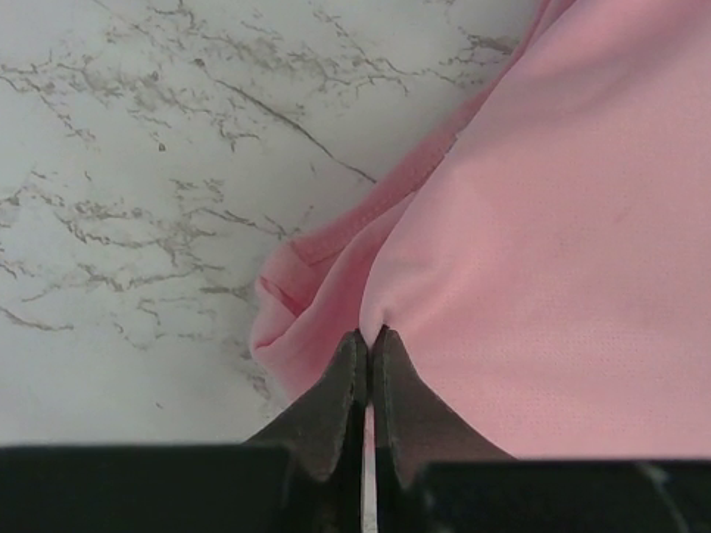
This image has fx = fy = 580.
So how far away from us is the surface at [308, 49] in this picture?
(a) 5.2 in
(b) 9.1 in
(b)

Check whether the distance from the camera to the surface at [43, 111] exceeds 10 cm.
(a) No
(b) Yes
(b)

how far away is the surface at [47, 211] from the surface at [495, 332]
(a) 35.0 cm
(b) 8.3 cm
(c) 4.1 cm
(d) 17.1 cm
(d)

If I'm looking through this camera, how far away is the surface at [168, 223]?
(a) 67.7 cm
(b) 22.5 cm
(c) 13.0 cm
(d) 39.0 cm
(b)

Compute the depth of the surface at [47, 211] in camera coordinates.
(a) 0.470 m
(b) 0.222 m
(b)

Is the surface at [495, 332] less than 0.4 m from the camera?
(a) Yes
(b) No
(a)

